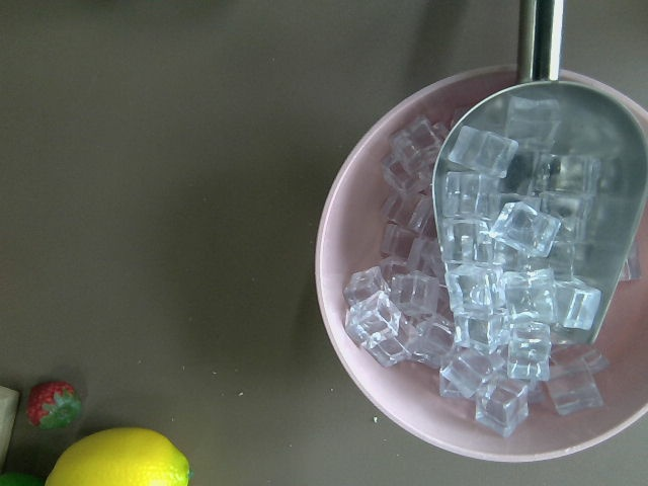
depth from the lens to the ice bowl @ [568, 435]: 24.6 centimeters
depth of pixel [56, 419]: 32.2 centimeters
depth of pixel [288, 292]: 33.8 centimeters
